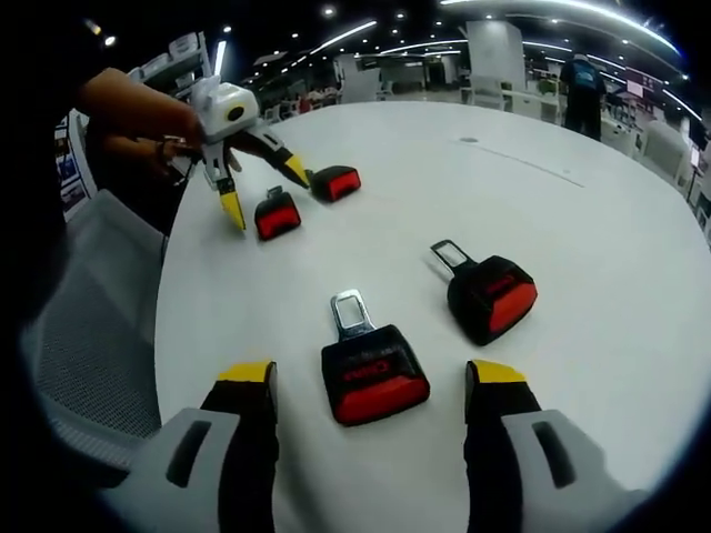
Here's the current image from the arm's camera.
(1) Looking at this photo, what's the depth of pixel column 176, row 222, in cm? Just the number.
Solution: 42.3
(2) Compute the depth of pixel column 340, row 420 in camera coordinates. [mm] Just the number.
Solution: 95
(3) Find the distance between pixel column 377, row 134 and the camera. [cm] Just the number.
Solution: 55.3
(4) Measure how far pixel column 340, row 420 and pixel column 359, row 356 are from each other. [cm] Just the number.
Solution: 3.5
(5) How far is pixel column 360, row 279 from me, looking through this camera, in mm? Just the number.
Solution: 187
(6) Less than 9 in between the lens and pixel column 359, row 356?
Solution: Yep.
